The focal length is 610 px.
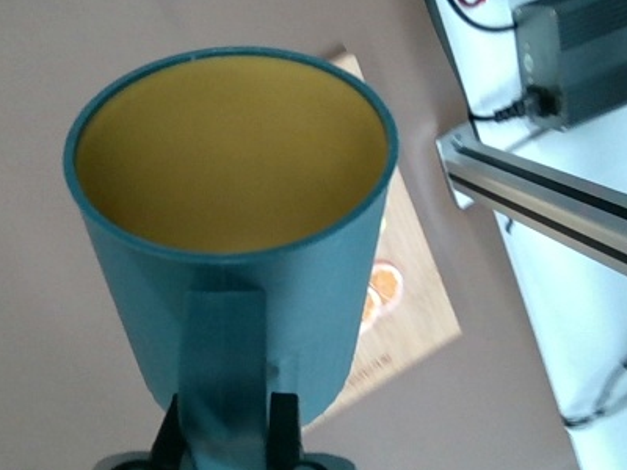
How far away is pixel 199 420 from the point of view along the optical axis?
0.120m

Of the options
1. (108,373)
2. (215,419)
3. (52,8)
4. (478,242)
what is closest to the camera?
(215,419)

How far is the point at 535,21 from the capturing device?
0.565 meters

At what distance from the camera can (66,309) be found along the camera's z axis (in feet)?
1.705

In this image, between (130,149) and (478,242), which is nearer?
(130,149)

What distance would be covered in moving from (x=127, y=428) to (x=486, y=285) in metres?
0.407

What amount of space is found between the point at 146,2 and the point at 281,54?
0.335 meters

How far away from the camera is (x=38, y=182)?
0.474m

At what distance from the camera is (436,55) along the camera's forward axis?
1.847 ft

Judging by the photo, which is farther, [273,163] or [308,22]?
[308,22]

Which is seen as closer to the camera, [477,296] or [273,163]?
[273,163]

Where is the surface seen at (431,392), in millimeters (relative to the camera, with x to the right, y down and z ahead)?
(135, 181, 714)

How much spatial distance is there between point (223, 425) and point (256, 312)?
23mm

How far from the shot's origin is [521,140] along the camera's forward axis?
2.101ft

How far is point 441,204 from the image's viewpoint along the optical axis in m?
0.623

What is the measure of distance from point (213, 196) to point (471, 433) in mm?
651

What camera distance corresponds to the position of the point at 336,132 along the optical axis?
180 millimetres

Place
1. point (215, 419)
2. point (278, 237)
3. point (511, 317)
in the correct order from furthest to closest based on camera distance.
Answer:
1. point (511, 317)
2. point (278, 237)
3. point (215, 419)

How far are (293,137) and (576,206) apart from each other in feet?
1.077

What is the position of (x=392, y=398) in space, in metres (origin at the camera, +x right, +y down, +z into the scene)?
(0.088, 0.184, 0.694)

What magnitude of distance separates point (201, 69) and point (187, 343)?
8.7 centimetres

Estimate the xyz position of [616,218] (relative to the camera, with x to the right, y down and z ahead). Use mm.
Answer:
(204, -11, 423)

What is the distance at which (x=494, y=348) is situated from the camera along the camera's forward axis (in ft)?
2.379
